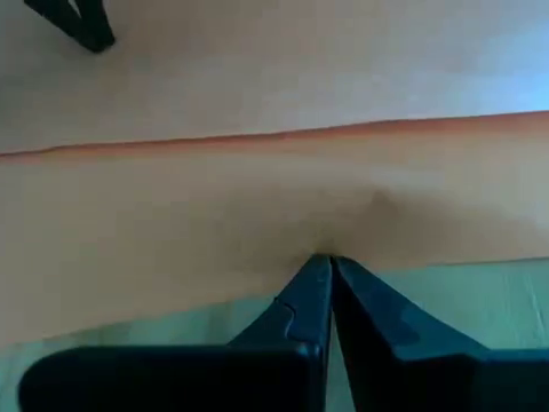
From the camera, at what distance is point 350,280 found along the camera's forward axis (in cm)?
8.5

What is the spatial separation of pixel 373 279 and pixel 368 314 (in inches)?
0.65

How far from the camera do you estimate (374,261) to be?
0.118 metres

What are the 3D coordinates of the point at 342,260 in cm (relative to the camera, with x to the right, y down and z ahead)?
(1.8, 1.4, 9.7)

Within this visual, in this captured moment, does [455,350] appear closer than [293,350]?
No

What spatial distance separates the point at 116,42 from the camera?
0.147 meters

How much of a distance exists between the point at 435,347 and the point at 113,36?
0.152 meters

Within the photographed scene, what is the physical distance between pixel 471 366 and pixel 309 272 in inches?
2.10

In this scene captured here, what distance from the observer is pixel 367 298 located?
75 millimetres

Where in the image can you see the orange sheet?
(220, 195)

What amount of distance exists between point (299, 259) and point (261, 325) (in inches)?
2.29

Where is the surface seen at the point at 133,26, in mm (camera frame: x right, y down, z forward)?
(-54, -69, 147)

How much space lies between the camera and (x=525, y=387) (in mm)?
33

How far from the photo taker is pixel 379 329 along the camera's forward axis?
6.4cm

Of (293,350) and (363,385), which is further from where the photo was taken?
(363,385)

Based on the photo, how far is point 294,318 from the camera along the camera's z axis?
0.066 metres

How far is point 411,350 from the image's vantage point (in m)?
0.055

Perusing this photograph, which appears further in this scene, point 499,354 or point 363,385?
point 363,385
